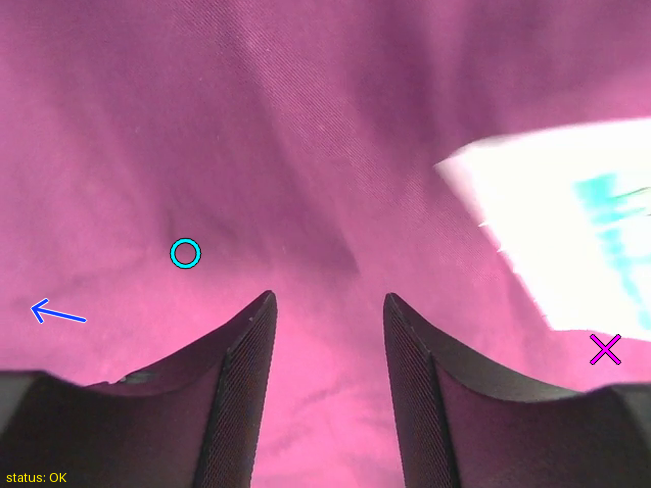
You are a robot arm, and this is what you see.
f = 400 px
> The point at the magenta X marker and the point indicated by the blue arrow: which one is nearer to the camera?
the point indicated by the blue arrow
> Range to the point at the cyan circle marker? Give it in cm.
15.1cm
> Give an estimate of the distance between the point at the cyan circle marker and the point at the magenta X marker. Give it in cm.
23.6cm
